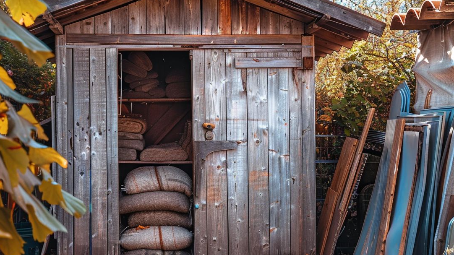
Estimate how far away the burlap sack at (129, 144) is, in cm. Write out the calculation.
Endpoints: (117, 144), (144, 145)
Physical size ~ 34.5 cm
Size in the image = sqrt((144 - 117)**2 + (145 - 144)**2) = 27 px
Focal length ~ 470 px
Distance = focal length * physical size / size in the image = 470 * 34.5 / 27 = 600.6 cm
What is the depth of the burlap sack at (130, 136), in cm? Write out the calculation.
Endpoints: (118, 135), (143, 136)
Physical size ~ 32.2 cm
Size in the image = sqrt((143 - 118)**2 + (136 - 135)**2) = 25 px
Distance = focal length * physical size / size in the image = 470 * 32.2 / 25 = 605.4 cm
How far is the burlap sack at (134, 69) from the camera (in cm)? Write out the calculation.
Endpoints: (122, 61), (147, 74)
Physical size ~ 38.1 cm
Size in the image = sqrt((147 - 122)**2 + (74 - 61)**2) = 28 px
Distance = focal length * physical size / size in the image = 470 * 38.1 / 28 = 639.5 cm
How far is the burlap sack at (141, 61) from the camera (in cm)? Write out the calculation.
Endpoints: (128, 55), (152, 67)
Physical size ~ 36.3 cm
Size in the image = sqrt((152 - 128)**2 + (67 - 55)**2) = 27 px
Distance = focal length * physical size / size in the image = 470 * 36.3 / 27 = 631.9 cm
